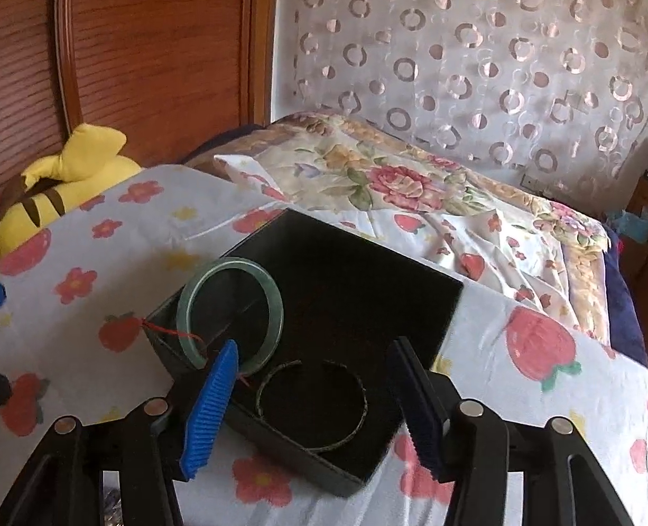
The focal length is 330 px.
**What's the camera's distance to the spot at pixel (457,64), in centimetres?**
145.0 centimetres

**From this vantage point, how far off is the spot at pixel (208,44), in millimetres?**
848 millimetres

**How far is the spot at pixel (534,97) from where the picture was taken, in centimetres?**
134.4 centimetres

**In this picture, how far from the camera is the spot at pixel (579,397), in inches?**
7.0 inches

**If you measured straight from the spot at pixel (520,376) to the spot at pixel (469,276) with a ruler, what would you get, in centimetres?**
49.2 centimetres

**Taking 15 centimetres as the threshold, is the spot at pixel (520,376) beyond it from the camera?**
yes

